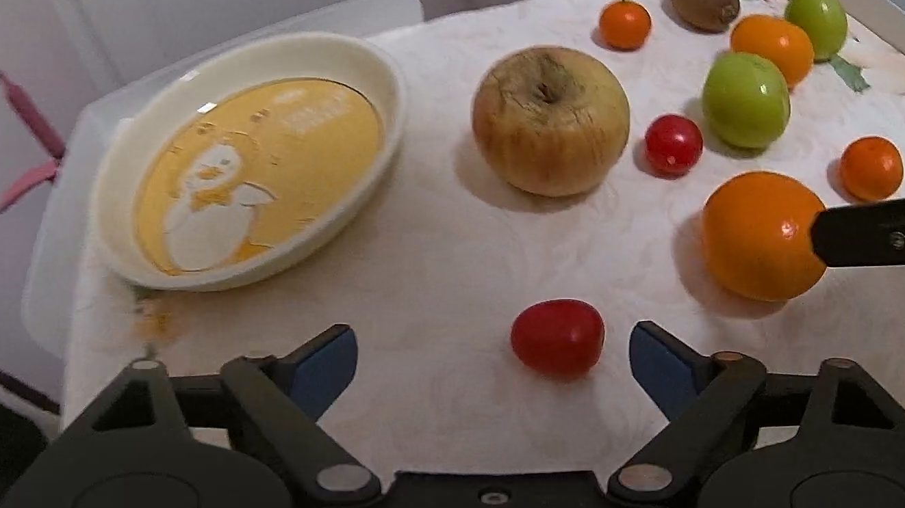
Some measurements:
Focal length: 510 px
[request] Do you know how wide the small red tomato located at (556, 338) is?
[reply] 3.4 cm or so.
[request] Before I pick it up, is the large yellowish apple wider than 3 cm? True or false?
[reply] True.
[request] Tell me the distance from the viewpoint to the small red tomato located at (556, 338).
[reply] The small red tomato located at (556, 338) sits about 18.0 cm away.
[request] The large yellowish apple is how far from the camera?
[reply] It's 20.9 cm away.
